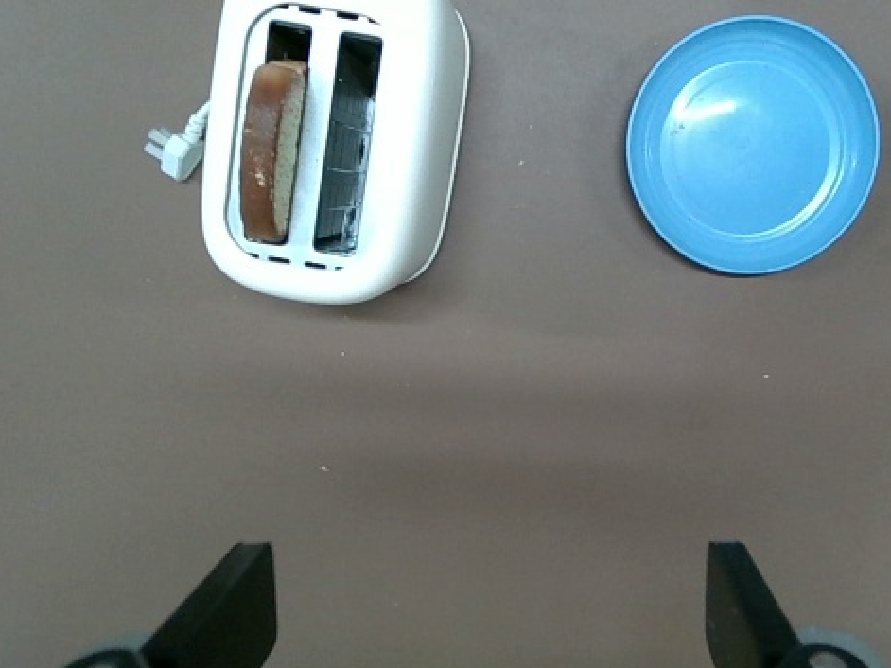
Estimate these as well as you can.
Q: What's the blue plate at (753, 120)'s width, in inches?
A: roughly 7.8 inches
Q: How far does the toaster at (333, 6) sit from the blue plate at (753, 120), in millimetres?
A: roughly 332 millimetres
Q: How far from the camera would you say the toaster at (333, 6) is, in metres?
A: roughly 0.421 metres
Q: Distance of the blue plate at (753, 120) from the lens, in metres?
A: roughly 0.582 metres
